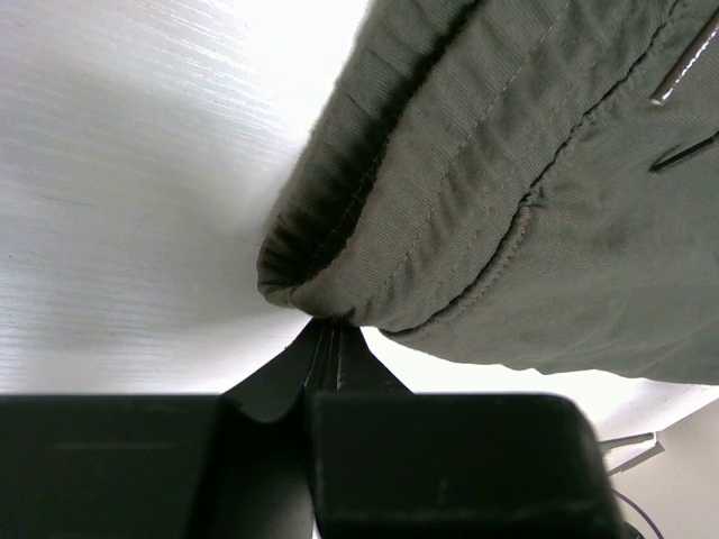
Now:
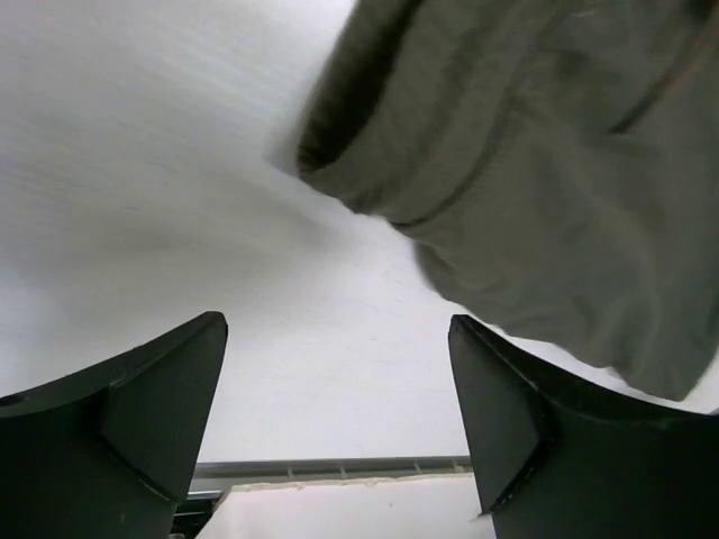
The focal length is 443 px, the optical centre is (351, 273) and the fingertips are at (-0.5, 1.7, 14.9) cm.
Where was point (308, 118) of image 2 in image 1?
[275, 221]
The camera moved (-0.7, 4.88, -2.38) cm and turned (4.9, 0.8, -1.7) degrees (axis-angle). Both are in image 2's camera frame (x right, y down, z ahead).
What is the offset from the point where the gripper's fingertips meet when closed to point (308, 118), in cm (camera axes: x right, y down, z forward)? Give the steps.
In image 1: (275, 221)
Lens distortion: small
With the camera's turn undone = (275, 221) rotated by (-4.9, -0.8, 1.7) degrees = (270, 257)
Shift in y = 257 − 118 = 139 px
Pixels from centre = 257 − 273 = -16 px
Depth = (focal length × move down − pixels from centre × move ahead) ÷ shift = (443 × 4.88 − (-16) × (-2.38)) ÷ 139 = (2161.84 − 38.08) ÷ 139 = 2123.76 ÷ 139 = 15.3 cm
Right of the camera = (x − centre x) × depth ÷ focal length = (308 − 351) × 15.3 ÷ 443 = -1.5 cm
Down from the camera = (y − centre y) × depth ÷ focal length = (118 − 273) × 15.3 ÷ 443 = -5.4 cm
Offset = (right, down, depth) − fingertips = (-1.5, -5.4, 15.3) − (-0.5, 1.7, 14.9) = (-1.0, -7.1, 0.4) cm
Would closing now pinch that exact spot? no
